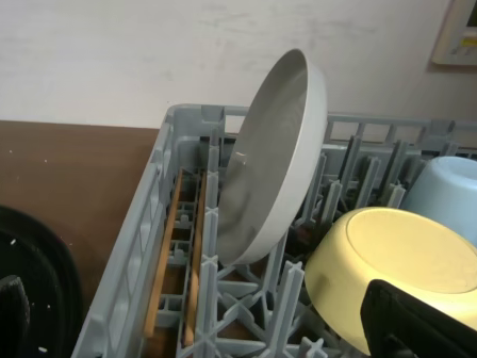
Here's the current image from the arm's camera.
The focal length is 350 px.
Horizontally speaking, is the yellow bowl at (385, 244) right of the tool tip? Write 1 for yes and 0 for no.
1

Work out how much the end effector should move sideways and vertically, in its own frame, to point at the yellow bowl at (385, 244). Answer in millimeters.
right 131, down 71

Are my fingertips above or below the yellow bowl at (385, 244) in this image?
below

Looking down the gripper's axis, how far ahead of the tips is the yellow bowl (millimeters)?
118

